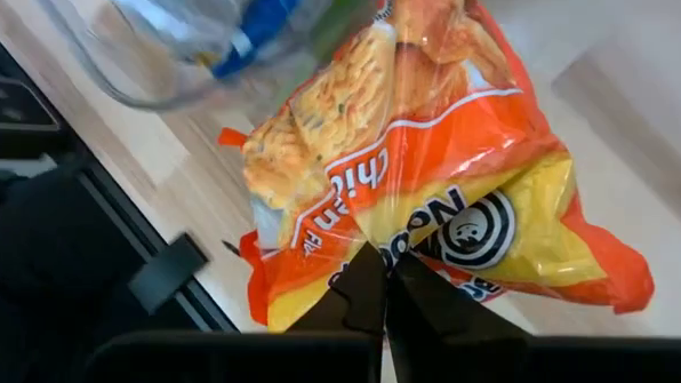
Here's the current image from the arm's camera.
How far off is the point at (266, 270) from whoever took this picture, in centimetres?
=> 12.3cm
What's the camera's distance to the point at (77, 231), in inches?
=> 10.2in
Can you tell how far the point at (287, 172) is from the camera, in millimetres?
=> 119mm
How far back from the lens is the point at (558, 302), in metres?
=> 0.193m
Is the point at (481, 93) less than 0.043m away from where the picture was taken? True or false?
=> false
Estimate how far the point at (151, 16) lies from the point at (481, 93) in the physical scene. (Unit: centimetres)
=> 11.2cm
